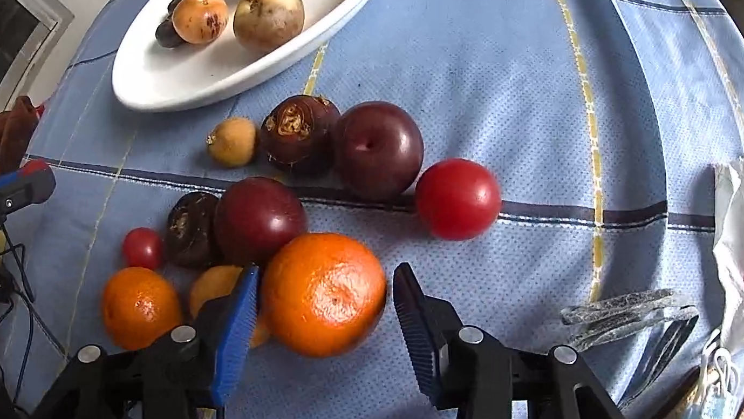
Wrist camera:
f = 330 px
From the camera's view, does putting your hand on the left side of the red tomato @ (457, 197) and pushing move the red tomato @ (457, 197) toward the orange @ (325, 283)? no
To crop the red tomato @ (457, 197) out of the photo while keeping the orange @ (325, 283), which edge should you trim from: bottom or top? top
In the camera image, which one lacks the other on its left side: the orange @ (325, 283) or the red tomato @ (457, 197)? the orange
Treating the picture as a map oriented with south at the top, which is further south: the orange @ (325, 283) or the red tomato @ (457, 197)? the red tomato
